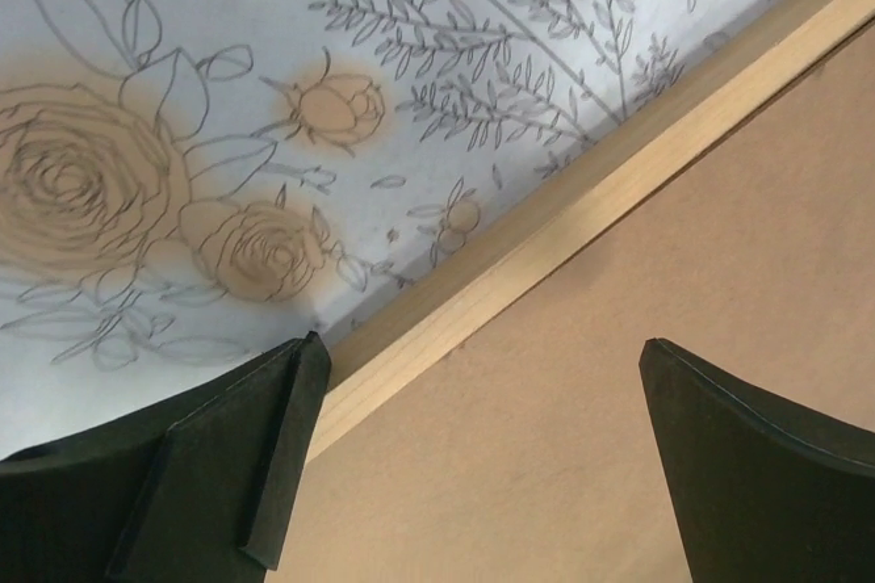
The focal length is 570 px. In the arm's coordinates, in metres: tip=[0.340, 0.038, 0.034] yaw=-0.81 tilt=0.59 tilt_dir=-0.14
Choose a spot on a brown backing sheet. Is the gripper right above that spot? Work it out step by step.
Brown backing sheet: at (492, 483)
Spot straight below the gripper: (463, 325)
Error right in the picture ≈ 0.010 m
Error up in the picture ≈ -0.073 m
Picture right, in the arm's axes = (cos(yaw), sin(yaw)) = (cos(-0.81), sin(-0.81)) = (0.689, -0.724)
Picture up, in the arm's axes = (-sin(yaw), cos(yaw)) = (0.724, 0.689)
Move = error right · picture right + error up · picture up = 0.010 · (0.689, -0.724) + (-0.073) · (0.724, 0.689) = (-0.046, -0.058) m
New position = tip + move = (0.340, 0.038) + (-0.046, -0.058) = (0.294, -0.020) m
Distance to move = √((-0.046)² + (-0.058)²) = 0.074 m
Lined up (within 0.02 m)? 0.074 ≥ 0.02, so no
